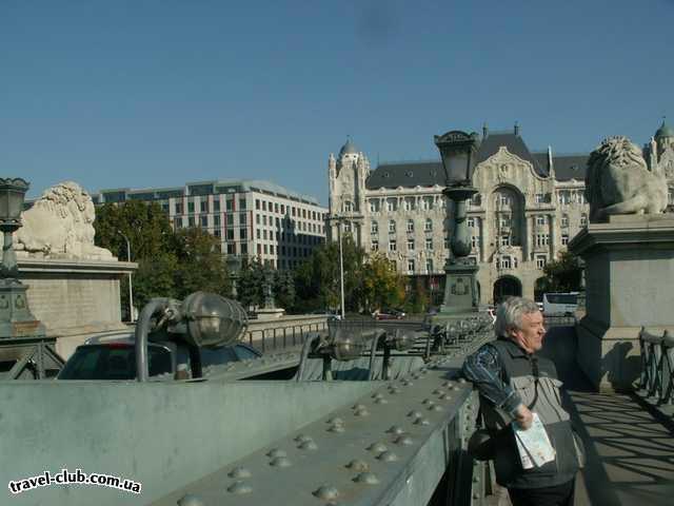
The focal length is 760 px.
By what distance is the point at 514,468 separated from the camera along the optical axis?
346 cm

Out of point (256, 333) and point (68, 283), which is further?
point (256, 333)

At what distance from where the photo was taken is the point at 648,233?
1070cm

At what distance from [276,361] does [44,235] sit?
19766mm

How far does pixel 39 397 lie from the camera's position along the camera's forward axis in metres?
2.07

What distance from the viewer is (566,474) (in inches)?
136

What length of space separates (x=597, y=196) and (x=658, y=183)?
1.37 meters

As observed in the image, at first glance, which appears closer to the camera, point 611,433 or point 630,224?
point 611,433

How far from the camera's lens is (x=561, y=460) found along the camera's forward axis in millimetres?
3480

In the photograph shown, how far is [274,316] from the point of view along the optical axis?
41.0 m

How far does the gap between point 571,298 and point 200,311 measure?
219 feet

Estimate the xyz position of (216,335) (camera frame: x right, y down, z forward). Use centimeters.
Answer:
(-54, 37, 337)

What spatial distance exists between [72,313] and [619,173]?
17842 millimetres

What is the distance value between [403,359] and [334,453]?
19.6ft

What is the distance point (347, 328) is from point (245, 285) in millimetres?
69585

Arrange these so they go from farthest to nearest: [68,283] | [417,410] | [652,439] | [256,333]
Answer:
[256,333], [68,283], [652,439], [417,410]

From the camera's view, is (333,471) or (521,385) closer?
(333,471)

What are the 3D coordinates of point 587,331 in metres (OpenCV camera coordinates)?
(4.31, 1.35, 13.02)

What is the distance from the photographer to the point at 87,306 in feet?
80.1

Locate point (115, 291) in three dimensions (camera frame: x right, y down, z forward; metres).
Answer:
(-7.51, 1.30, 25.58)

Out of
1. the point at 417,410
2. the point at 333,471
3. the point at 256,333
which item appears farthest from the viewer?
the point at 256,333

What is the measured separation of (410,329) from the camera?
7188 mm

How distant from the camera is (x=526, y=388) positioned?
3568mm
